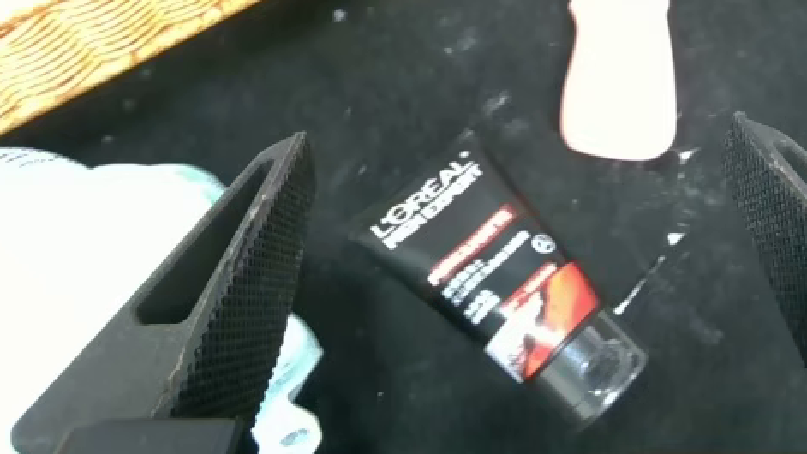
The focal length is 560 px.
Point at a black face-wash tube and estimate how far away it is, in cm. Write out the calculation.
Location: (456, 233)
Opposite edges: (411, 185), (598, 415)
Span in the image = sqrt((598 - 411)**2 + (415 - 185)**2) = 296 px
Physical span ~ 12.1 cm
Distance = focal length * physical span / span in the image = 560 * 12.1 / 296 = 22.9 cm
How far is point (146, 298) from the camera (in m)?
0.076
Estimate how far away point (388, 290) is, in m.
0.241
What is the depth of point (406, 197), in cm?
25.0
